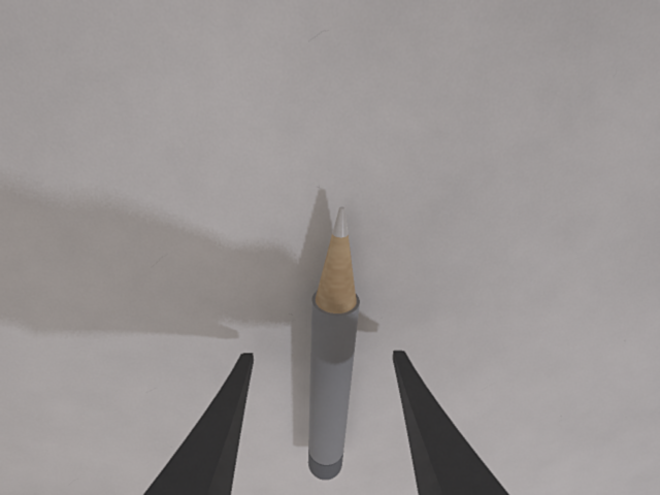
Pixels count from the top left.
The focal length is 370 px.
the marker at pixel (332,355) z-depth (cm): 13.4
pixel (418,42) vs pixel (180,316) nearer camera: pixel (418,42)
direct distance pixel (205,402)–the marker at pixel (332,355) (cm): 7.5
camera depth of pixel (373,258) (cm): 13.4
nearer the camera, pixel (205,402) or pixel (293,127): pixel (293,127)
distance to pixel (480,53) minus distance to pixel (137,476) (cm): -9.4
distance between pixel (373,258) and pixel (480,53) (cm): 7.1
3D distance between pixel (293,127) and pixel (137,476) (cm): 20.3
